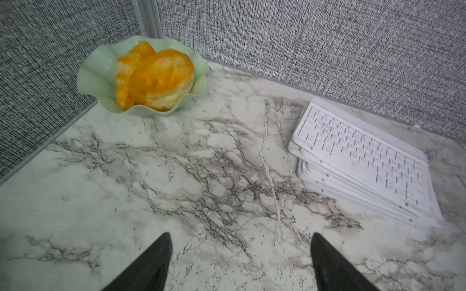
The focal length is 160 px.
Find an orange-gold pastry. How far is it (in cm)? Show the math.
Position in the image: (143, 51)
Opposite edges: (117, 103), (142, 41)
Span in the image = √((142 - 117)² + (103 - 41)²) = 67 px
True span ≈ 12.5 cm
Distance from the camera = focal length × true span / span in the image = 160 × 12.5 / 67 = 29.9 cm
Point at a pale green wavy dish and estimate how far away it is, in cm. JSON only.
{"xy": [96, 74], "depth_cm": 29.6}
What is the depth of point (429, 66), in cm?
38.2
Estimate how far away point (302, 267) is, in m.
0.228
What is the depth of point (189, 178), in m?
0.268
